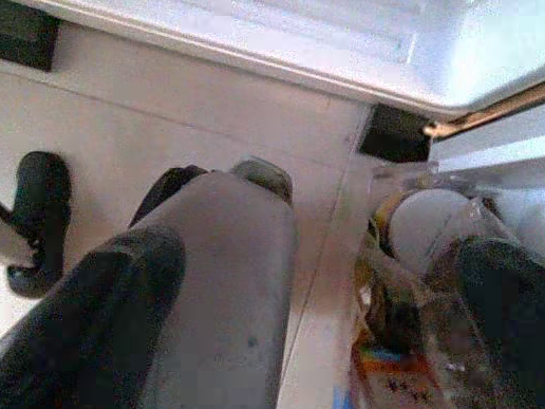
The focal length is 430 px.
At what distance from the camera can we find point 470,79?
17.08 inches

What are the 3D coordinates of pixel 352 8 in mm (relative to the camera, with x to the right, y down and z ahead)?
(86, -209, 462)

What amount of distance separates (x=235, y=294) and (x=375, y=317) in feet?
0.771

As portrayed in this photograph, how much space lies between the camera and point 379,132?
1.774ft

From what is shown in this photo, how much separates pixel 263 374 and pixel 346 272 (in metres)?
0.501

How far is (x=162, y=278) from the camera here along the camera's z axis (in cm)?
8.8

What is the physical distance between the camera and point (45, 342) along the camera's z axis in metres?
0.059

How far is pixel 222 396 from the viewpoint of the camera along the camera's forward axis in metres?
0.096

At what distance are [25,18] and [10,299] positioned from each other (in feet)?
1.224

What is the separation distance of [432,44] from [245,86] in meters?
0.238

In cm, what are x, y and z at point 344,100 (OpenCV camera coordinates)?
(9.6, -13.7, 57.0)

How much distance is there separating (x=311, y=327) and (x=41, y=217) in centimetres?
38.9

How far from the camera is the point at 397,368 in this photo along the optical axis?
0.296 metres

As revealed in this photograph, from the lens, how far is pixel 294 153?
583 mm

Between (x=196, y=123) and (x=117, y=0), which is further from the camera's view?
(x=196, y=123)

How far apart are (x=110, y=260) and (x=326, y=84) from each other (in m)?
0.464

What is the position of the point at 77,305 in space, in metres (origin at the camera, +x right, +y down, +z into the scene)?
(-0.029, 0.015, 0.065)

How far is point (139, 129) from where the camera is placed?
58.9 cm

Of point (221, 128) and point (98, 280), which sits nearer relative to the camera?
point (98, 280)

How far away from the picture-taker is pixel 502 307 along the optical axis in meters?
0.083

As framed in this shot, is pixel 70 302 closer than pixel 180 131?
Yes

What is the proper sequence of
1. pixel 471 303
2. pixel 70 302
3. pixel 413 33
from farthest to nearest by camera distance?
pixel 413 33 → pixel 471 303 → pixel 70 302

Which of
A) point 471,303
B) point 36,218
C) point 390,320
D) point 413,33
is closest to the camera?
point 471,303
